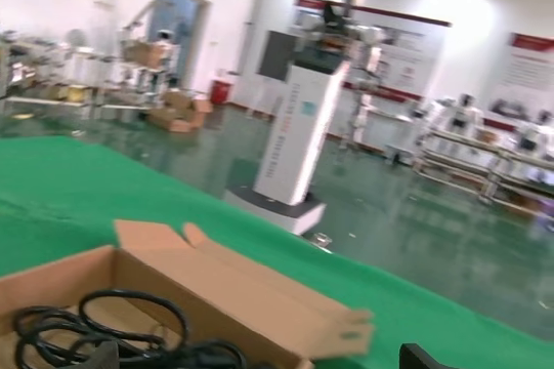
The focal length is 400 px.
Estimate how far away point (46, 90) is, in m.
4.45
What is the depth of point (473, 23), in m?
5.55
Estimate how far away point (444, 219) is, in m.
4.11
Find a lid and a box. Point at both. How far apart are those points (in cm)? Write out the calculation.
Lid: at (304, 322), depth ≈ 46.0 cm
Box: at (237, 300), depth ≈ 44.8 cm
Difference in the image plane ≈ 8.3 cm
Depth difference = 46.0 - 44.8 = 1.2 cm
Distance = sqrt(difference in the image plane^2 + depth difference^2) = sqrt(8.3^2 + 1.2^2) = 8.4 cm
